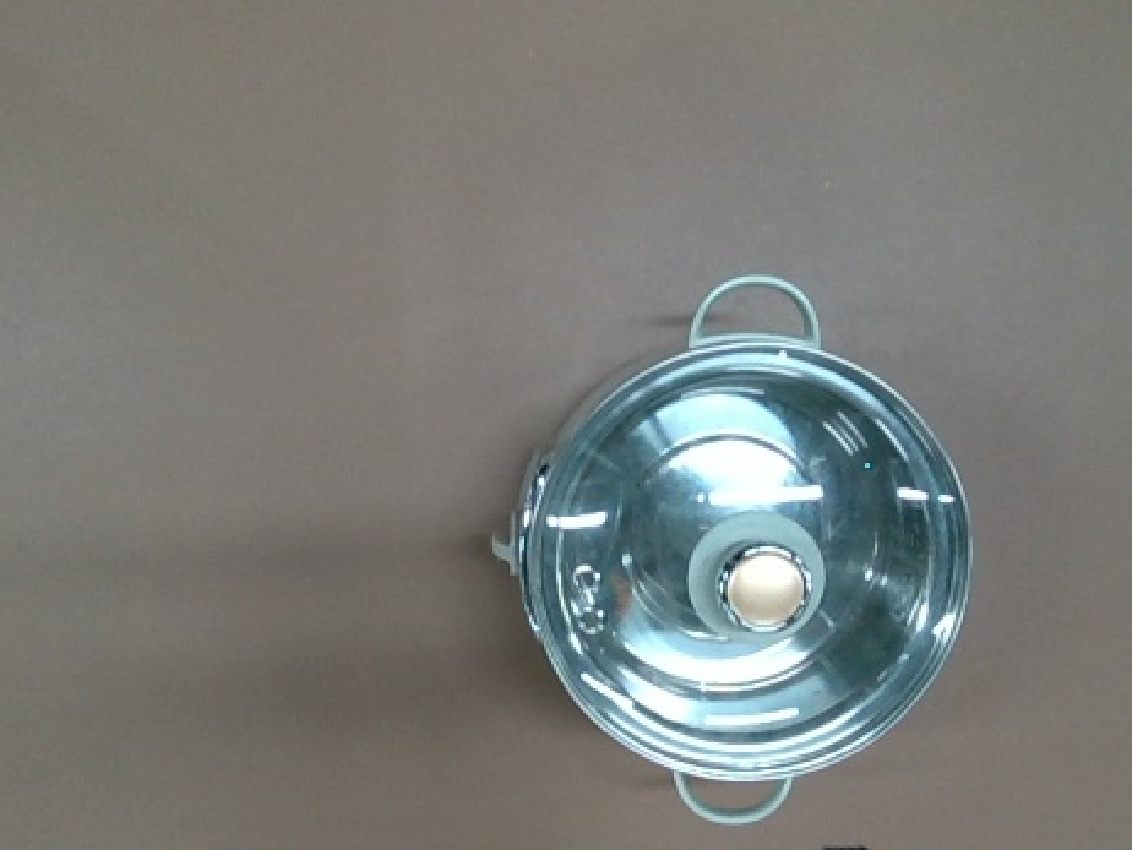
From the image, the width of the pot is estimated at 24.0cm.
The distance between the lens and the pot is 46.7cm.
